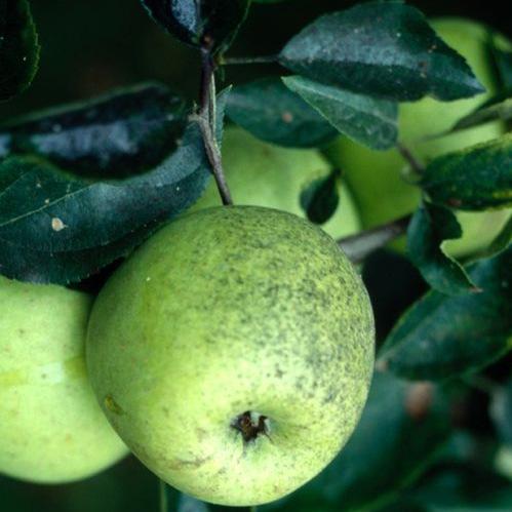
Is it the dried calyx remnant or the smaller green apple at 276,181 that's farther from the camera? The smaller green apple.
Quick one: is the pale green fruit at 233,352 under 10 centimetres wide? Yes.
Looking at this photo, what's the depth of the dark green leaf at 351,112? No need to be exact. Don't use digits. Thirty-nine centimetres.
